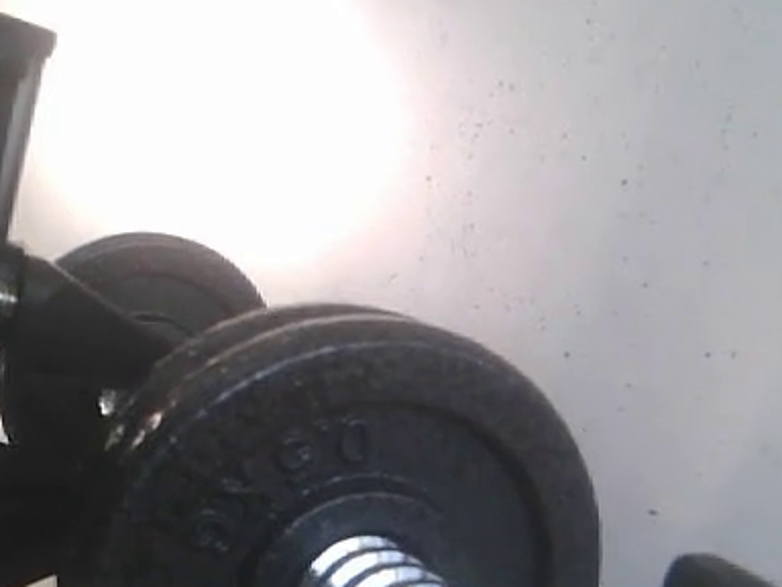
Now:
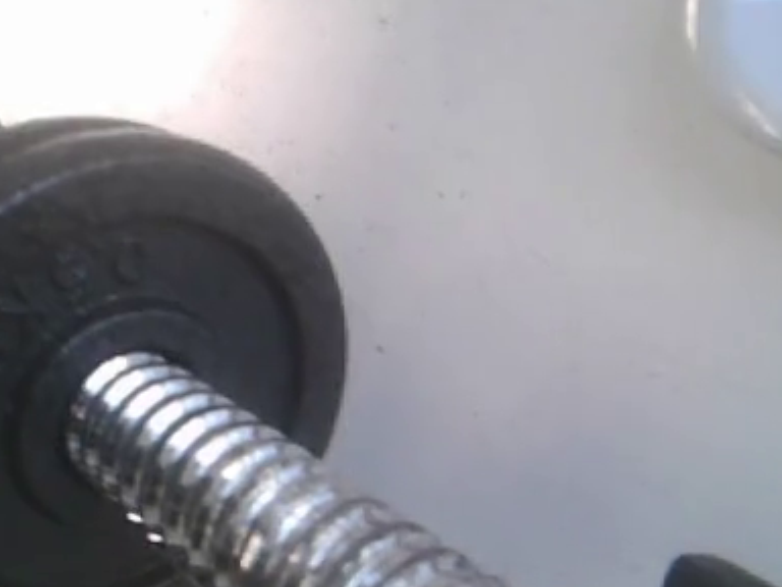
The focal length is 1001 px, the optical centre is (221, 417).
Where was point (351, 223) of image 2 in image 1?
[607, 381]
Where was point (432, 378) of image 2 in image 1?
[720, 545]
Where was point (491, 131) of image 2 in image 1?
[762, 287]
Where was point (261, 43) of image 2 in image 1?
[492, 205]
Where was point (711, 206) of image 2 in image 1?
out of view
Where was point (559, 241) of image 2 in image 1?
out of view
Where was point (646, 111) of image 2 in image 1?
out of view
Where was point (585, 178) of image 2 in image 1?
out of view
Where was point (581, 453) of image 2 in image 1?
out of view
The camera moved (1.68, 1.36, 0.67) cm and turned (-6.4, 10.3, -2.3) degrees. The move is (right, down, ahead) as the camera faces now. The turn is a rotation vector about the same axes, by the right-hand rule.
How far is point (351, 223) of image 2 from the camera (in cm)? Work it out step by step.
In image 1: (607, 381)
Lens distortion: small
Corrected for the turn = (607, 381) rotated by (6.4, -10.3, 2.3) degrees = (417, 284)
Shift in x = 417 − 351 = 66 px
Pixels from centre = 417 − 221 = 196 px
Depth = (focal length × move right − pixels from centre × move ahead) ÷ shift = (1001 × 1.68 − 196 × 0.67) ÷ 66 = (1681.68 − 131.32) ÷ 66 = 1550.36 ÷ 66 = 23.5 cm
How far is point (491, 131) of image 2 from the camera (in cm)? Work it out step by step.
In image 1: (762, 287)
Lens distortion: small
Corrected for the turn = (762, 287) rotated by (6.4, -10.3, 2.3) degrees = (562, 203)
Shift in y = 203 − 131 = 72 px
Pixels from centre = 203 − 417 = -214 px
Depth = (focal length × move down − pixels from centre × move ahead) ÷ shift = (1001 × 1.36 − (-214) × 0.67) ÷ 72 = (1361.36 − (-143.38)) ÷ 72 = 1504.74 ÷ 72 = 20.9 cm
